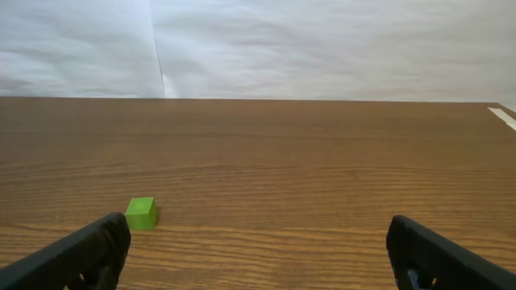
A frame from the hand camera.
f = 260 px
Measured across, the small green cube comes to three centimetres.
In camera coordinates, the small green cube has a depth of thirty centimetres.
